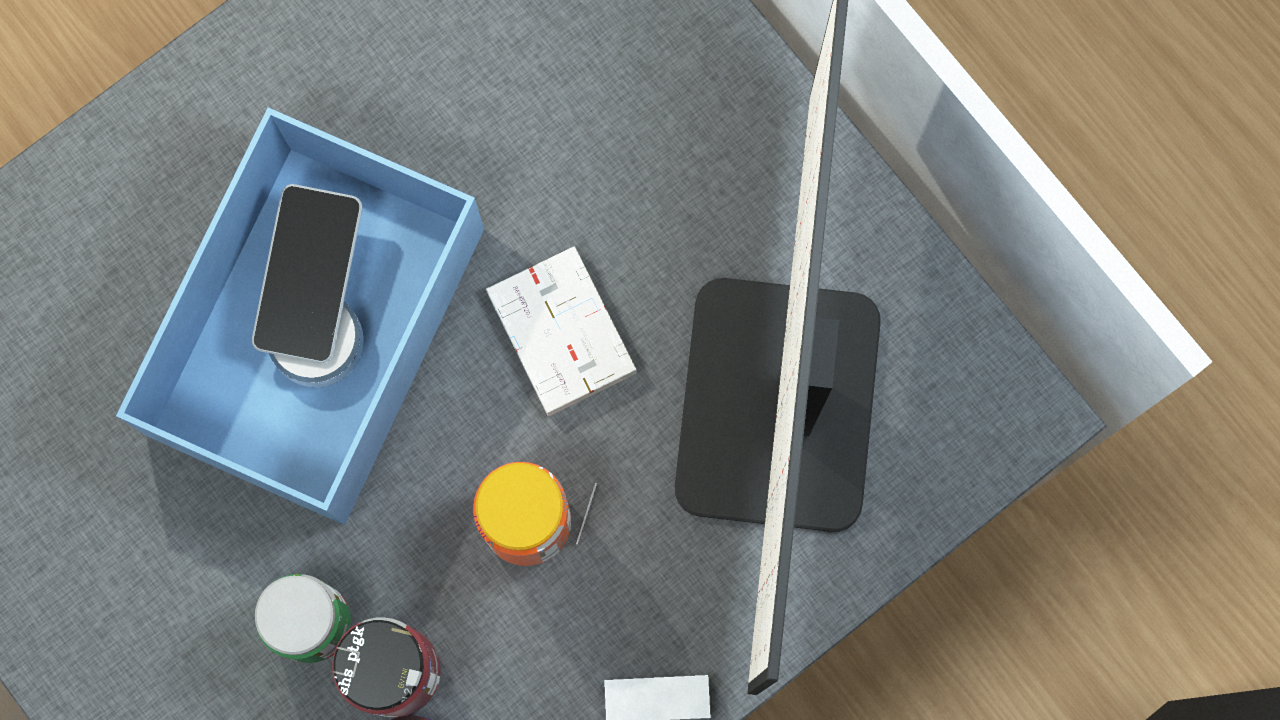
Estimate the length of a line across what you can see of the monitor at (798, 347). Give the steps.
Actual span ≈ 16.9 cm
Opposite edges: (691, 336), (876, 355)
Apparent span = sqrt((876 - 691)^2 + (355 - 336)^2) = 186 px
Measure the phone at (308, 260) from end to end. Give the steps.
Actual span ≈ 15.1 cm
Opposite edges: (290, 356), (323, 190)
Apparent span = sqrt((323 - 290)^2 + (356 - 190)^2) = 169 px
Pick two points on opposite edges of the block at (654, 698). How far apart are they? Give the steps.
Actual span ≈ 9.1 cm
Opposite edges: (605, 701), (708, 696)
Apparent span = sqrt((708 - 605)^2 + (701 - 696)^2) = 103 px
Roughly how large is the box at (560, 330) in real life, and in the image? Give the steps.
Actual span ≈ 13.0 cm
Opposite edges: (530, 267), (592, 394)
Apparent span = sqrt((592 - 530)^2 + (394 - 267)^2) = 141 px
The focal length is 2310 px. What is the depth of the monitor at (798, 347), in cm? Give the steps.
Distance from the camera = focal length * actual span / apparent span = 2310 * 16.9 / 186 = 209.9 cm
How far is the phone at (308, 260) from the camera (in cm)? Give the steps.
Distance from the camera = focal length * actual span / apparent span = 2310 * 15.1 / 169 = 206.4 cm
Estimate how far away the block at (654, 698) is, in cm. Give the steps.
Distance from the camera = focal length * actual span / apparent span = 2310 * 9.1 / 103 = 204.1 cm
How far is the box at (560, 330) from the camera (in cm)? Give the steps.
Distance from the camera = focal length * actual span / apparent span = 2310 * 13.0 / 141 = 213.0 cm
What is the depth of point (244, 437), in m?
2.091
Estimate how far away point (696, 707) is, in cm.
203.2
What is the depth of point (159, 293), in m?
2.118
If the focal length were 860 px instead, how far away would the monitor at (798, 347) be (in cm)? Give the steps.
Distance from the camera = focal length * actual span / apparent span = 860 * 16.9 / 186 = 78.1 cm
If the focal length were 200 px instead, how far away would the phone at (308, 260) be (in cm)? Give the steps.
Distance from the camera = focal length * actual span / apparent span = 200 * 15.1 / 169 = 17.9 cm
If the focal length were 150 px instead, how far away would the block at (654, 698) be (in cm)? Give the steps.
Distance from the camera = focal length * actual span / apparent span = 150 * 9.1 / 103 = 13.3 cm
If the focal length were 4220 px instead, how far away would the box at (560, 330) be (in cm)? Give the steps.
Distance from the camera = focal length * actual span / apparent span = 4220 * 13.0 / 141 = 389.1 cm
